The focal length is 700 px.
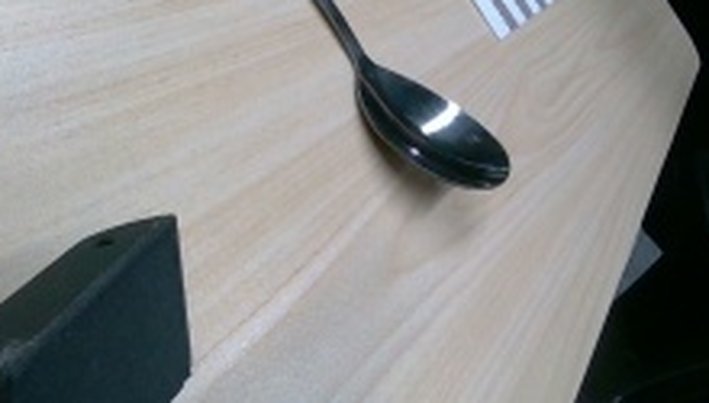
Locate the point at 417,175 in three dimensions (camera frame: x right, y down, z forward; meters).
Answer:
(0.018, -0.007, 0.199)

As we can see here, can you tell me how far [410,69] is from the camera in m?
0.221

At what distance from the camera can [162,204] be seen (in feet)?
0.461

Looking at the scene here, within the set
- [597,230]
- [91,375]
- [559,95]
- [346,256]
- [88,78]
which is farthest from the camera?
[559,95]

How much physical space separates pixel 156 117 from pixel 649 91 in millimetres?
313

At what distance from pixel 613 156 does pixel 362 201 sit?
0.563 ft

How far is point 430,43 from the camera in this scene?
236 mm

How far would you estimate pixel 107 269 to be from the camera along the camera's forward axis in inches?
3.00

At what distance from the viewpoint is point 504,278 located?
206 millimetres

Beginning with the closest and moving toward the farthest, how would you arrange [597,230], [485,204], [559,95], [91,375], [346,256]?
[91,375], [346,256], [485,204], [597,230], [559,95]

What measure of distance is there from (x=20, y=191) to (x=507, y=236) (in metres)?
0.140

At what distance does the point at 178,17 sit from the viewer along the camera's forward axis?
0.540 feet

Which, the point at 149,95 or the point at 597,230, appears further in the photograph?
the point at 597,230

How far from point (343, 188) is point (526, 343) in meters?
0.072

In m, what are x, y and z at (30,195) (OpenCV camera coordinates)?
(-0.054, -0.001, 0.124)

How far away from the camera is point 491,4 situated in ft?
0.932

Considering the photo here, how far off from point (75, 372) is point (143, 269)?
0.054ft

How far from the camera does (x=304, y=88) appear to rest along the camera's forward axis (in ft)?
0.601

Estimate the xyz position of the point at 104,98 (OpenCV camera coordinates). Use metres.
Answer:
(-0.048, -0.020, 0.142)

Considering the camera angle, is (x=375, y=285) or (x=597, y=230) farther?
(x=597, y=230)

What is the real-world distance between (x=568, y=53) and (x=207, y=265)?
236 mm

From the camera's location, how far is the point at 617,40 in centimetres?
38.0

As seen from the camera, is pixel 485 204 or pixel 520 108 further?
pixel 520 108
